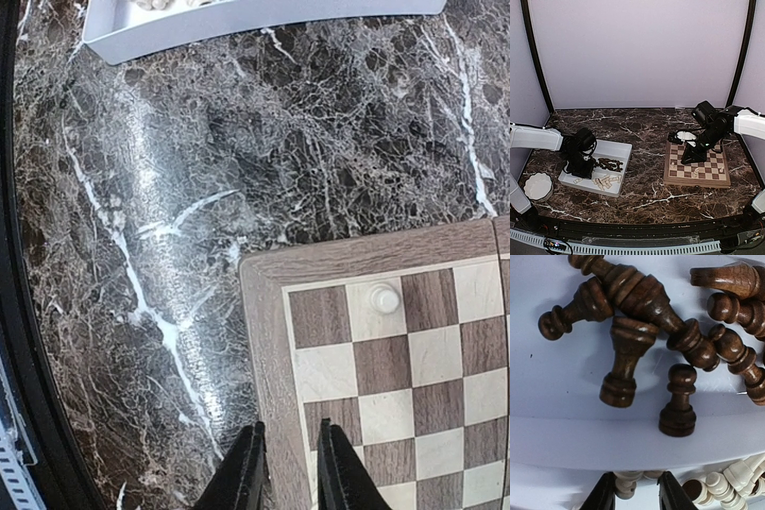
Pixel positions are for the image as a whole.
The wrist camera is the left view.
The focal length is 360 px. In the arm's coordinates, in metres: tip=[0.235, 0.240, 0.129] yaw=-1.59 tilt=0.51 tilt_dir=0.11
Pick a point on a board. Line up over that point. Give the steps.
Board: at (268, 351)
Spot straight below the gripper: (304, 364)
Error right in the picture ≈ -0.019 m
Error up in the picture ≈ 0.007 m
Picture right, in the arm's axes = (cos(yaw), sin(yaw)) = (cos(-1.59), sin(-1.59)) = (-0.019, -1.000)
Picture up, in the arm's axes = (-sin(yaw), cos(yaw)) = (1.000, -0.019)
Move = error right · picture right + error up · picture up = -0.019 · (-0.019, -1.000) + 0.007 · (1.000, -0.019) = (0.007, 0.019) m
Goal = tip + move = (0.235, 0.240) + (0.007, 0.019) = (0.242, 0.259) m
Length of the move = √(0.007² + 0.019²) = 0.02025 m
Lined up to begin with (within 0.02 m)? 0.02025 ≥ 0.02, so no
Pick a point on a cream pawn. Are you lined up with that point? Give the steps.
Cream pawn: at (385, 298)
Spot straight below the gripper: (304, 364)
Error right in the picture ≈ 0.042 m
Error up in the picture ≈ 0.035 m
Picture right, in the arm's axes = (cos(yaw), sin(yaw)) = (cos(-1.59), sin(-1.59)) = (-0.019, -1.000)
Picture up, in the arm's axes = (-sin(yaw), cos(yaw)) = (1.000, -0.019)
Move = error right · picture right + error up · picture up = 0.042 · (-0.019, -1.000) + 0.035 · (1.000, -0.019) = (0.034, -0.043) m
Goal = tip + move = (0.235, 0.240) + (0.034, -0.043) = (0.269, 0.197) m
Length of the move = √(0.034² + (-0.043)²) = 0.055 m
Lined up (within 0.02 m)? 0.055 ≥ 0.02, so no
